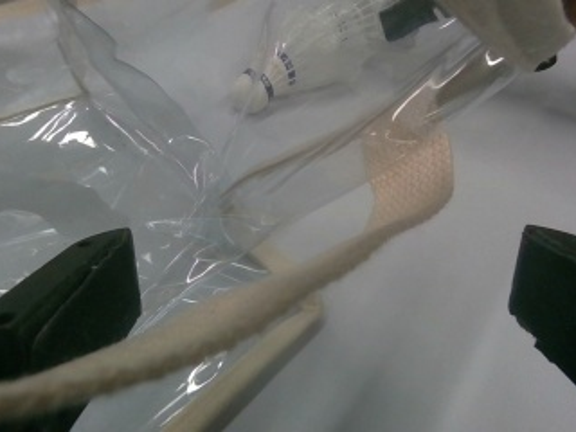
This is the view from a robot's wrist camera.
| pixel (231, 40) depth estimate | 36.8 centimetres |
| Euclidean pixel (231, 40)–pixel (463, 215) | 26.6 centimetres |
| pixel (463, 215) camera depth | 23.4 centimetres |
